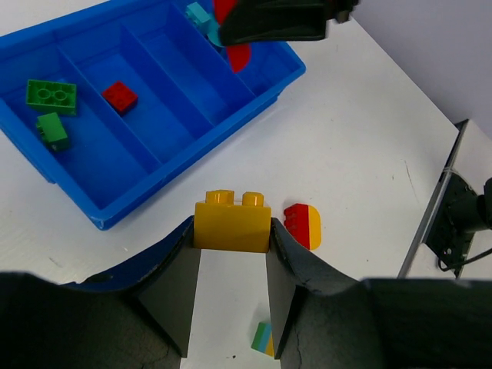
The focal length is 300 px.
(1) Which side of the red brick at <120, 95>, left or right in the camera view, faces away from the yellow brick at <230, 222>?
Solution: Left.
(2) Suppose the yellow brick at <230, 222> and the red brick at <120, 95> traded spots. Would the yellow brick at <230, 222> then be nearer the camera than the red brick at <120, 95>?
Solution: No.
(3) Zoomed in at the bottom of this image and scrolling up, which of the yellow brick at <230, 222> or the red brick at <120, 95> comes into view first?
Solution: The yellow brick.
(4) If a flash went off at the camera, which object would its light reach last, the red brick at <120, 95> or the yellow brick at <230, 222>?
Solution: The red brick.
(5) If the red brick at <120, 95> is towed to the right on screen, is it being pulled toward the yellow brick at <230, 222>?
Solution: Yes.
